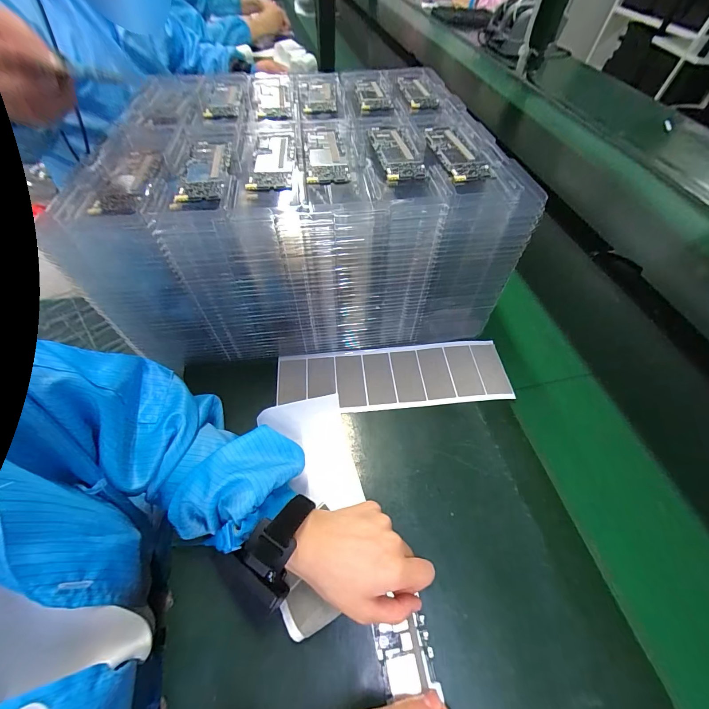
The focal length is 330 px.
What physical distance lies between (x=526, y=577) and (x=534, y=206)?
0.339 meters

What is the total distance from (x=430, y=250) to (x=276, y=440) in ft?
0.776

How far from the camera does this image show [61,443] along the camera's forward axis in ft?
0.772

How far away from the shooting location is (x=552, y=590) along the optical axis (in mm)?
292

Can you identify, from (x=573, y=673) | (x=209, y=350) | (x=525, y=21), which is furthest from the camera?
(x=525, y=21)

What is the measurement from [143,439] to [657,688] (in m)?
0.469

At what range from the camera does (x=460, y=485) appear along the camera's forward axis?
0.344 m

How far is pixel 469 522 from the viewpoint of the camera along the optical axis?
32.4cm

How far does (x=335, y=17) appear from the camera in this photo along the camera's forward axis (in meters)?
1.738

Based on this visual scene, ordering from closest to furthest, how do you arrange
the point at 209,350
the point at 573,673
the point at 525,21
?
the point at 573,673 → the point at 209,350 → the point at 525,21

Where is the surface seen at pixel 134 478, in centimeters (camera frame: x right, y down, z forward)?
(-19.3, 10.9, 28.6)

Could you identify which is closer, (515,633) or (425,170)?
(515,633)

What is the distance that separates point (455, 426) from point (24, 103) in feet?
1.755

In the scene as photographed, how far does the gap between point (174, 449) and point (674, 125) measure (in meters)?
1.447

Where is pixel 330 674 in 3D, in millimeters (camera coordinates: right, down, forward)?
(-20, 261, 266)

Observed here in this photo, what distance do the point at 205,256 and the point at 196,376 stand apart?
18.4 centimetres

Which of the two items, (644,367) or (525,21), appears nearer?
(644,367)

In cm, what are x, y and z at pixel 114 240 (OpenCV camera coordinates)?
(-21.0, -9.9, 28.5)

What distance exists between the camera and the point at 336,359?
44.0 centimetres

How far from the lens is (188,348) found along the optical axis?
0.392m

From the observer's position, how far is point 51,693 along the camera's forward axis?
6.54 inches

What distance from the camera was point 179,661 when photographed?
0.894 feet

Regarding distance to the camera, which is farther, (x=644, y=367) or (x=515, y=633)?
(x=644, y=367)
